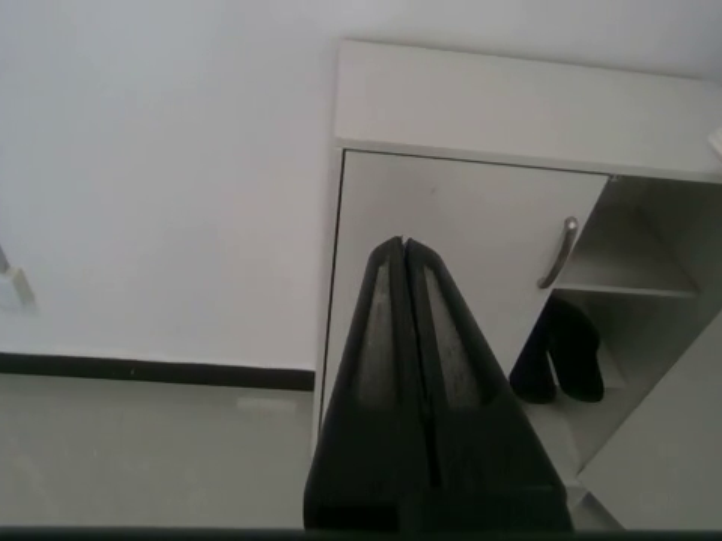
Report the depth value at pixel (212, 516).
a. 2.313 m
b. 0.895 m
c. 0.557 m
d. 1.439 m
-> b
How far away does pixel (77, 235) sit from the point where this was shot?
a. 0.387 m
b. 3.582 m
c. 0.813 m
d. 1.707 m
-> c
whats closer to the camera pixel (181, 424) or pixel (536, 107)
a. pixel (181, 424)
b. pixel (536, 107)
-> b
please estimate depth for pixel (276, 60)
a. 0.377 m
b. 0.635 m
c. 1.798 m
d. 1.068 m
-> b
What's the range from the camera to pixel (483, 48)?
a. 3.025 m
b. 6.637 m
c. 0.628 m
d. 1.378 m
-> c
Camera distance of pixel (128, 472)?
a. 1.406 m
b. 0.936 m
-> b
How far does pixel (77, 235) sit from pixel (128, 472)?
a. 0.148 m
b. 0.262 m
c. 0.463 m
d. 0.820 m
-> c
